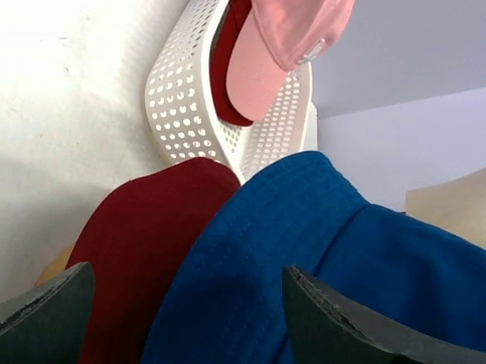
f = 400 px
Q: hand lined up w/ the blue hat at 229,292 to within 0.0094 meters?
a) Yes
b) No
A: b)
